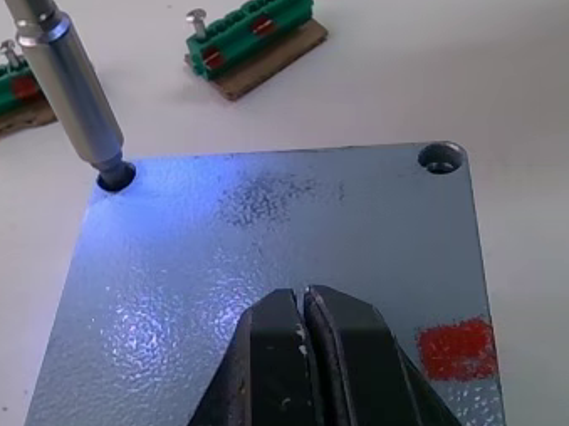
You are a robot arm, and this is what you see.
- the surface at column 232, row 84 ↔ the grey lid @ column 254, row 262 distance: 0.12 meters
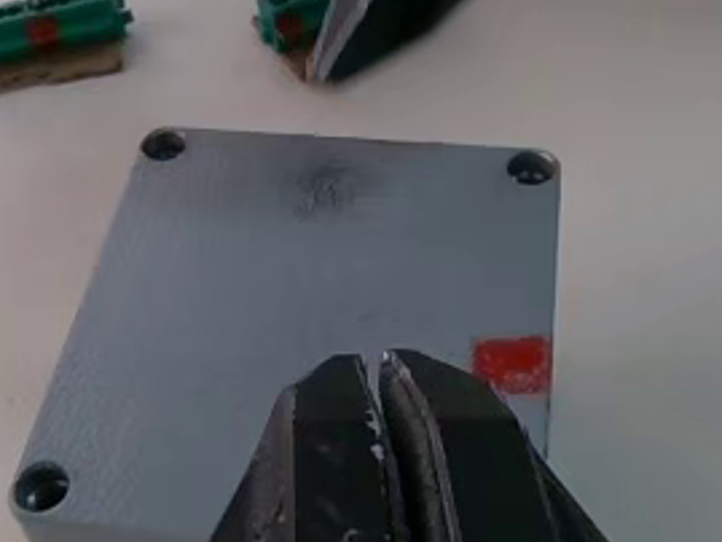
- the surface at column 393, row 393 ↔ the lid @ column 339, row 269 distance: 0.08 meters
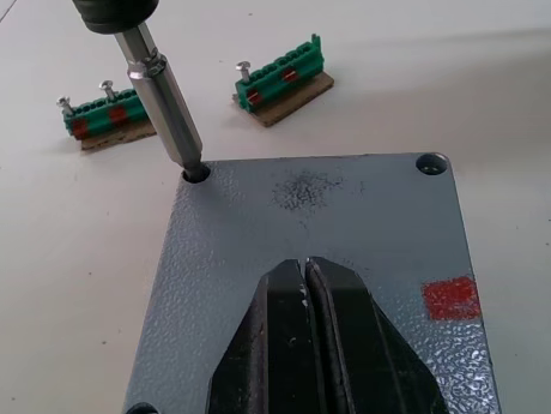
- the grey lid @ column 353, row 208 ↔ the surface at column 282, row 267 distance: 0.03 meters
